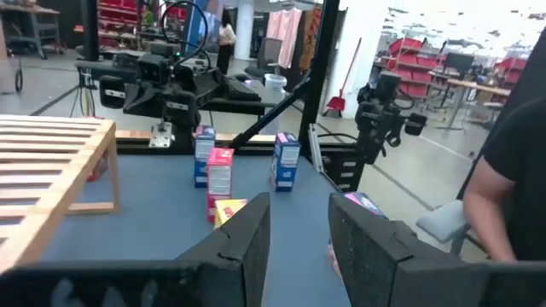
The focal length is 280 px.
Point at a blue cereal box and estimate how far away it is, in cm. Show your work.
Pixel: (287, 144)
Opposite edges: (279, 191), (289, 133)
Span in pixels = √((289 - 279)² + (191 - 133)²) = 59 px
True span ≈ 13.5 cm
Distance = focal length × true span / span in pixels = 280 × 13.5 / 59 = 64.1 cm
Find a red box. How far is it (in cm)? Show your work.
Pixel: (220, 158)
Opposite edges: (208, 184), (231, 185)
Span in pixels = √((231 - 208)² + (185 - 184)²) = 23 px
True span ≈ 3.9 cm
Distance = focal length × true span / span in pixels = 280 × 3.9 / 23 = 47.5 cm
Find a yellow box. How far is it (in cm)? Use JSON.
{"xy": [228, 205], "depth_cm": 34.6}
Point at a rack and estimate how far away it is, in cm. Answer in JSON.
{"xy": [54, 147], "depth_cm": 33.0}
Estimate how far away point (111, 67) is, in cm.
100.9
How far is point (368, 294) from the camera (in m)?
0.072
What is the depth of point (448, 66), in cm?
408.6
